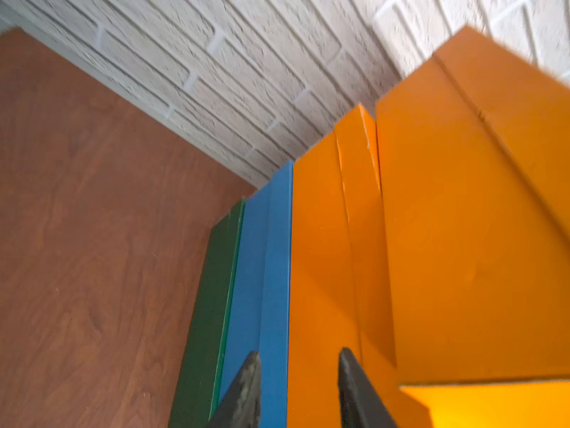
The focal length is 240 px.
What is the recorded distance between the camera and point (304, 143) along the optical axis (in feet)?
1.90

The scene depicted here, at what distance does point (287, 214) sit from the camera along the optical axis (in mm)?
310

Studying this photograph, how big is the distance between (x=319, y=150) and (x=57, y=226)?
0.36 meters

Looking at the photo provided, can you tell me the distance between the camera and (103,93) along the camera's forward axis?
1.536 feet

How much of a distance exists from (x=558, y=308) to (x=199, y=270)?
448mm

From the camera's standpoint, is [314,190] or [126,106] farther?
[126,106]

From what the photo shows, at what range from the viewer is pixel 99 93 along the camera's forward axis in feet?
1.52

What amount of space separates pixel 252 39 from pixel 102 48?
10.70 inches

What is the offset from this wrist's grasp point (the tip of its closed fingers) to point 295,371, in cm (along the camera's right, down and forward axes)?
(0.2, 7.5, 11.0)

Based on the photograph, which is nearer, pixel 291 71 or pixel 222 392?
pixel 222 392

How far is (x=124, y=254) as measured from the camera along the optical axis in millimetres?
381

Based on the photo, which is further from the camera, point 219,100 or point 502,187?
point 219,100

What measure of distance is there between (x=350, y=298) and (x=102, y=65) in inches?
22.71

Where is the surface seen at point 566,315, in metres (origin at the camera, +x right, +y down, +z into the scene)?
(0.114, 0.038, 0.087)

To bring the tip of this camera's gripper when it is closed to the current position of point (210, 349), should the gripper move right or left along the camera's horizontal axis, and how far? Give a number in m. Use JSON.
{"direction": "left", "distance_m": 0.105}

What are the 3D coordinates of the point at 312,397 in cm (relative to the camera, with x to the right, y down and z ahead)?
(2.2, 13.3, 18.2)

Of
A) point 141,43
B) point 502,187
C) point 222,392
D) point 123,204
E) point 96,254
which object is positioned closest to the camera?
point 502,187

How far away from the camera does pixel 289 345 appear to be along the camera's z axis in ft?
0.72

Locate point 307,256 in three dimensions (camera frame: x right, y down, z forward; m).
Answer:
(0.025, 0.042, 0.250)

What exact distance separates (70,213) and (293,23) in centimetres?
44.0

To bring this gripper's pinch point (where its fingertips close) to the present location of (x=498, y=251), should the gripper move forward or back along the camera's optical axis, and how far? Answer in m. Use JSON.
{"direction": "forward", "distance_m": 0.020}

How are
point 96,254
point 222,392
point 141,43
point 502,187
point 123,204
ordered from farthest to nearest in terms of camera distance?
point 141,43, point 123,204, point 96,254, point 222,392, point 502,187

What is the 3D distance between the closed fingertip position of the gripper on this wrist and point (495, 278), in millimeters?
101

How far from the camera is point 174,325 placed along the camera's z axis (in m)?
0.38

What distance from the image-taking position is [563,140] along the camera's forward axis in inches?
4.35

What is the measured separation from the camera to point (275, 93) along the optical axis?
499 mm

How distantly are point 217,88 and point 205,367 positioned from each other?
1.532 feet
